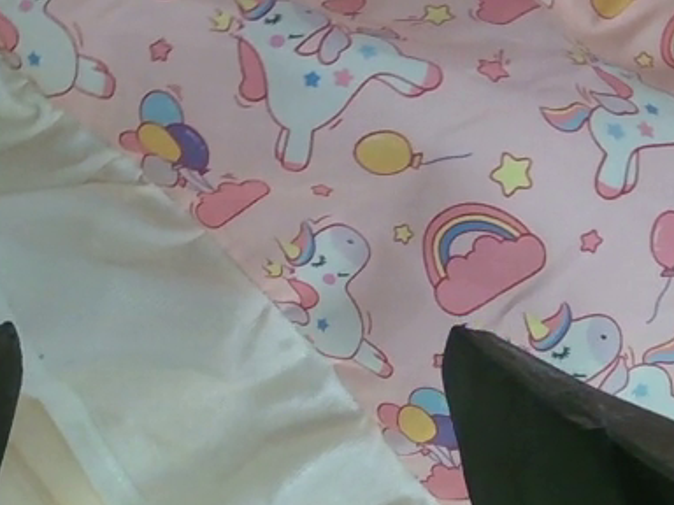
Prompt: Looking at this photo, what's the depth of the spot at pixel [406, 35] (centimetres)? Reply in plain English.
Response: The spot at pixel [406, 35] sits 22.7 centimetres from the camera.

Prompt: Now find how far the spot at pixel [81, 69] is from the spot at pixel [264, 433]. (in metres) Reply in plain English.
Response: Taking depth into account, the spot at pixel [264, 433] and the spot at pixel [81, 69] are 0.130 metres apart.

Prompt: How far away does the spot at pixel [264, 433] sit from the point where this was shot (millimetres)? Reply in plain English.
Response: The camera sees the spot at pixel [264, 433] at a depth of 250 millimetres.

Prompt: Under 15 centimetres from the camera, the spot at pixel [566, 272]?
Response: no

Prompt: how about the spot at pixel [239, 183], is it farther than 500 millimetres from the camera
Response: no

